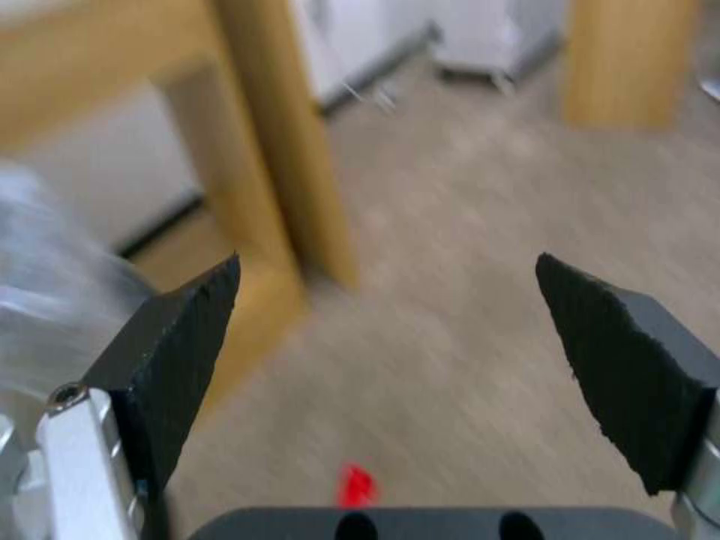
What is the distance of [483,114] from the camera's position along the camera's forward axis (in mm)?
1190

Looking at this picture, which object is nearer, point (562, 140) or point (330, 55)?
point (562, 140)

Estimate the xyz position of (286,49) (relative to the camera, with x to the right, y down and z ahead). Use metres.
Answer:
(-0.116, -0.256, 0.568)

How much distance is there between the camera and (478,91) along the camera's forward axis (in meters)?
1.32

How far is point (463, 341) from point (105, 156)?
106.5 cm

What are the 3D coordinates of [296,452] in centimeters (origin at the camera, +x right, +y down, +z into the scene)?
(-10.3, 22.2, 58.4)

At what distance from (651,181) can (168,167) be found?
50.68 inches

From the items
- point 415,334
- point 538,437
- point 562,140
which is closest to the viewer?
point 538,437

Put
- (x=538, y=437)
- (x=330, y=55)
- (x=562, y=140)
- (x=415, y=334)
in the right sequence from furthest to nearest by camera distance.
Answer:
1. (x=330, y=55)
2. (x=562, y=140)
3. (x=415, y=334)
4. (x=538, y=437)

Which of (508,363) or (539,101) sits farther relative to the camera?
(539,101)

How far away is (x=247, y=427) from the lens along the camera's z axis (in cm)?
63.8

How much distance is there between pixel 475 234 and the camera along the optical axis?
81.8cm

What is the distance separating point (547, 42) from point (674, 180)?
620 millimetres

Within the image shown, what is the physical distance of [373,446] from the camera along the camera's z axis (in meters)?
0.56

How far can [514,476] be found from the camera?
1.575 feet

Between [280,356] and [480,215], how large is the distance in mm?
513

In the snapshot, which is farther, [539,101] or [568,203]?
[539,101]

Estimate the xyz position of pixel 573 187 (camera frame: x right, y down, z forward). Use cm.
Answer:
(49.2, -13.9, 83.8)

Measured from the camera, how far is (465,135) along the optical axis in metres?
1.13

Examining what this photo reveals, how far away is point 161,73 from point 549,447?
654 mm

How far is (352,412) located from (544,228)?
1.655 ft

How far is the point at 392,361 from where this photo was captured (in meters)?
0.65

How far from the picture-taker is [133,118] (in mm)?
1050
